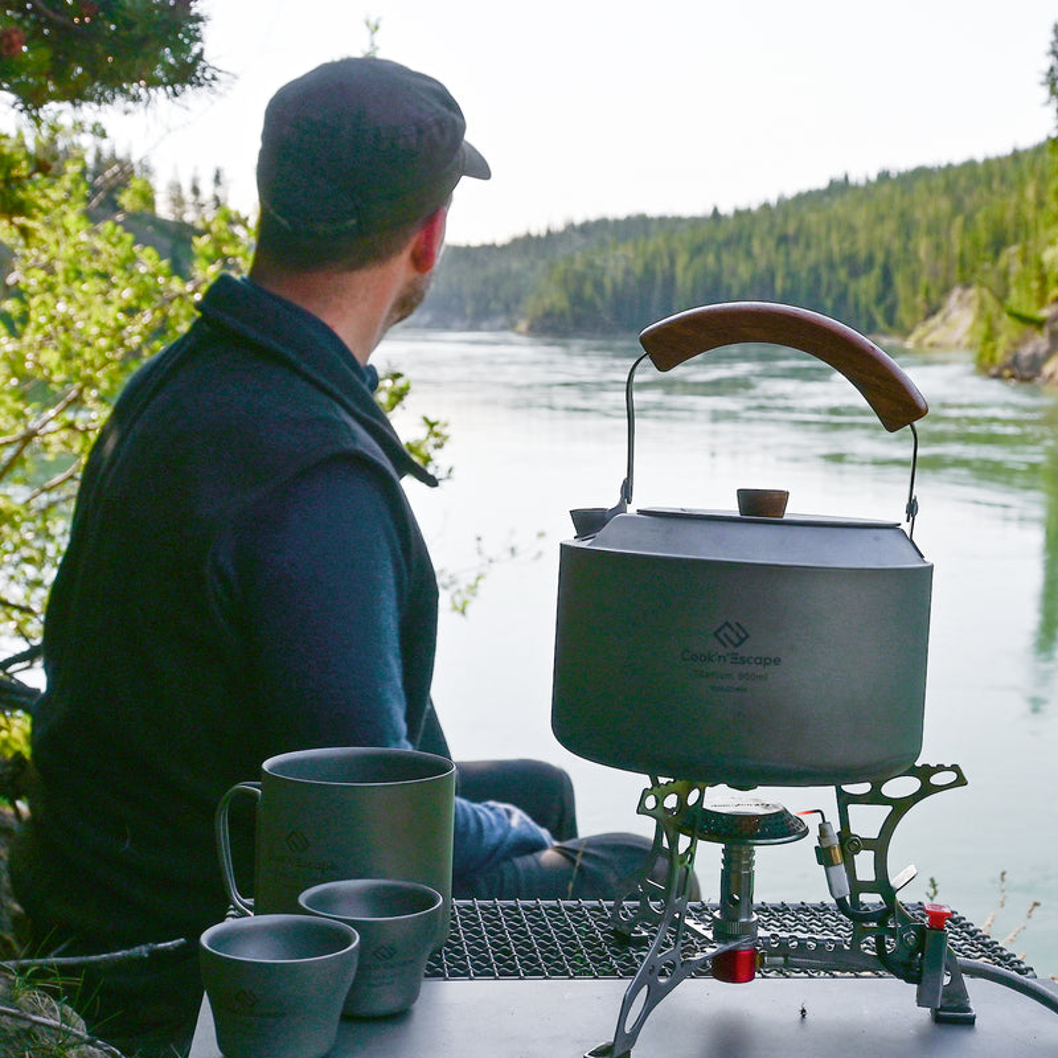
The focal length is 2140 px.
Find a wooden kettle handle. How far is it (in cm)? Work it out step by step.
Pixel: (792, 336)
Opposite edges: (650, 325), (925, 400)
Apparent size = sqrt((925 - 650)**2 + (400 - 325)**2) = 285 px
Real size ~ 12.0 cm
Depth = focal length * real size / apparent size = 2140 * 12.0 / 285 = 90.1 cm
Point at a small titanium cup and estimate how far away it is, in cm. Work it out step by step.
Pixel: (382, 938)
Opposite edges: (365, 878), (402, 1009)
Apparent size = sqrt((402 - 365)**2 + (1009 - 878)**2) = 136 px
Real size ~ 5.3 cm
Depth = focal length * real size / apparent size = 2140 * 5.3 / 136 = 83.4 cm
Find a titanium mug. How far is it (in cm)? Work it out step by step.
Pixel: (345, 824)
Opposite edges: (218, 843), (454, 808)
Apparent size = sqrt((454 - 218)**2 + (843 - 808)**2) = 239 px
Real size ~ 9.5 cm
Depth = focal length * real size / apparent size = 2140 * 9.5 / 239 = 85.1 cm
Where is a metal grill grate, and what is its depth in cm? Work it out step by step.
Pixel: (601, 954)
Opposite edges: (431, 959), (1018, 959)
Apparent size = 1018 - 431 = 587 px
Real size ~ 26.0 cm
Depth = focal length * real size / apparent size = 2140 * 26.0 / 587 = 94.8 cm
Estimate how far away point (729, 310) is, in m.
0.905
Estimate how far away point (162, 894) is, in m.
1.079
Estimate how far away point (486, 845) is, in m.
1.165
